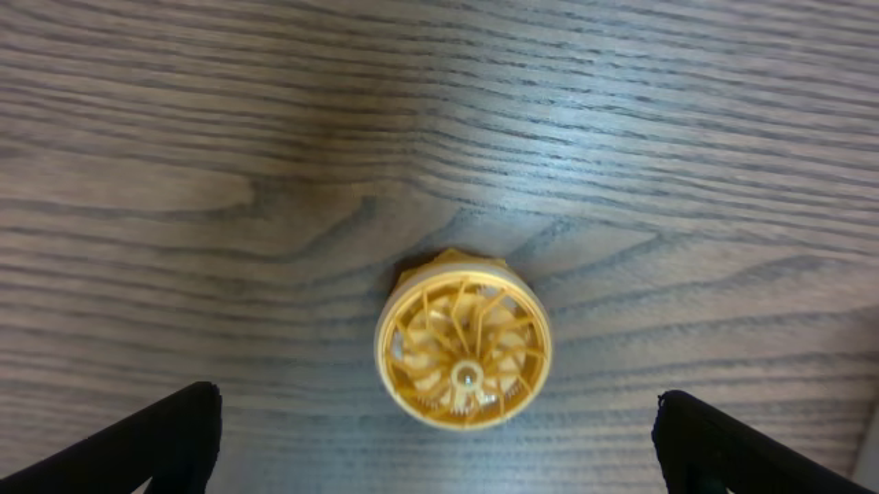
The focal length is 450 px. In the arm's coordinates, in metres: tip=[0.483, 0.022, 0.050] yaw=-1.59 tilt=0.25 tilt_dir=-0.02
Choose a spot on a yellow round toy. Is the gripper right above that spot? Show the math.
Yellow round toy: at (462, 334)
Where the gripper would land: (437, 346)
Gap right in the picture: about 0.007 m
Gap up in the picture: about 0.004 m
Picture right, in the arm's axes = (cos(yaw), sin(yaw)) = (cos(-1.59), sin(-1.59)) = (-0.019, -1.000)
Picture up, in the arm's axes = (-sin(yaw), cos(yaw)) = (1.000, -0.019)
Move = gap right * picture right + gap up * picture up = 0.007 * (-0.019, -1.000) + 0.004 * (1.000, -0.019) = (0.004, -0.007) m
Target = tip + move = (0.483, 0.022) + (0.004, -0.007) = (0.487, 0.015) m
Distance to move = sqrt(0.004^2 + (-0.007)^2) = 0.008 m
Lined up (within 0.02 m)? 0.008 < 0.02, so yes
